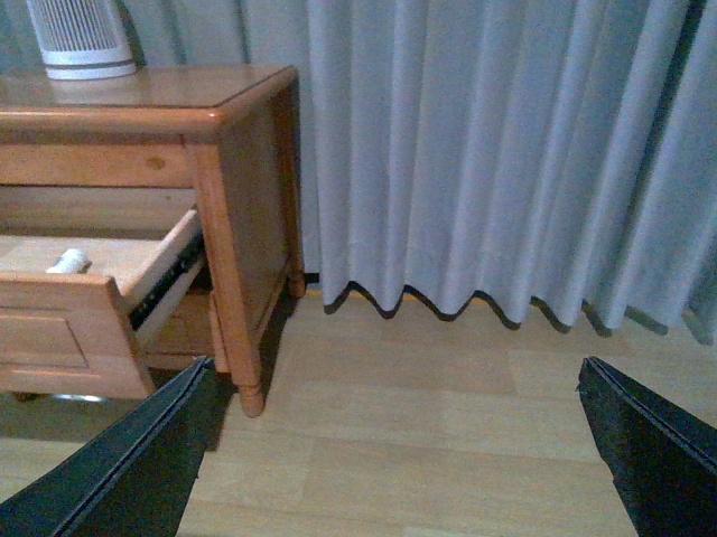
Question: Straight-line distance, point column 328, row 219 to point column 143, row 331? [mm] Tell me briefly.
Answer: About 501 mm, straight-line.

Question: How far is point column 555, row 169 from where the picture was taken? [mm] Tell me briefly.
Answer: Somewhere near 781 mm.

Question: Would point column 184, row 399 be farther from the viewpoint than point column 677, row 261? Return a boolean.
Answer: False

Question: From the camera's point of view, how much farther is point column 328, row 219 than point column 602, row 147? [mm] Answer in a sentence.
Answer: Point column 328, row 219 sits 166 mm further back.

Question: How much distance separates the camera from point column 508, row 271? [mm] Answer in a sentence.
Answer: It's roughly 912 mm from the lens.

